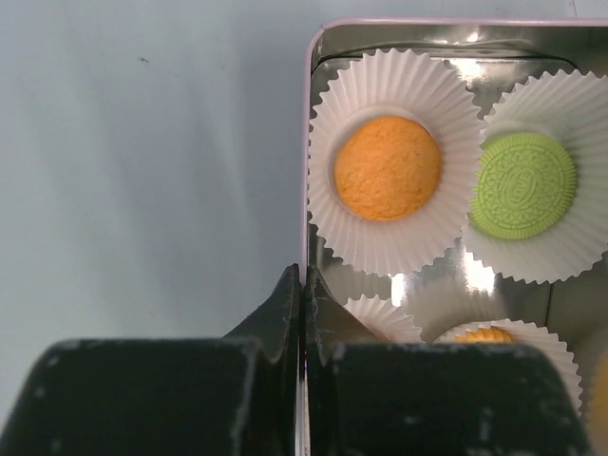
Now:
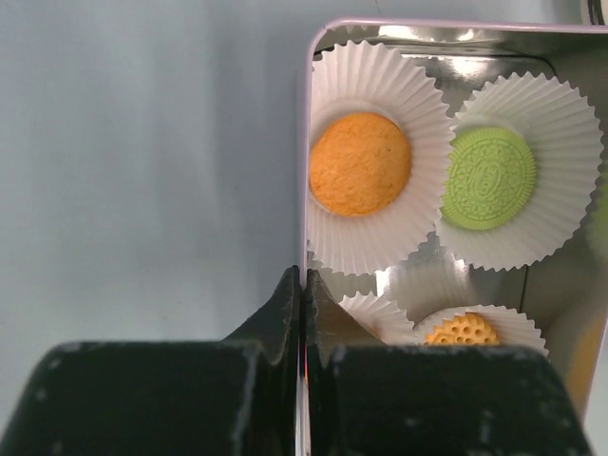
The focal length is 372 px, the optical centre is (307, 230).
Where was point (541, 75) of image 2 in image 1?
moved
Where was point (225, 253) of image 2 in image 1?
hidden
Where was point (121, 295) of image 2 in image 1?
hidden
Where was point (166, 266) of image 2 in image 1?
hidden
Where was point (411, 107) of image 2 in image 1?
moved
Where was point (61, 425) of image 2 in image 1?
on the gripper
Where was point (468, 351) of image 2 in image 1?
on the gripper
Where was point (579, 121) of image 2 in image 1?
out of view
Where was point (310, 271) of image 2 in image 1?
on the gripper
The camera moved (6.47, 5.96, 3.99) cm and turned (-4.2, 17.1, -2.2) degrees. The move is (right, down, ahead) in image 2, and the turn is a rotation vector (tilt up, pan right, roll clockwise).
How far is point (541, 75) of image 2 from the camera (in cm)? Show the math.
Match in image 1: it moved, so can't triangulate
Depth by eye ≈ 14.4 cm
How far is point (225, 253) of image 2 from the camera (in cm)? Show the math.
Match in image 1: hidden, so can't triangulate
Depth by eye ≈ 17.0 cm
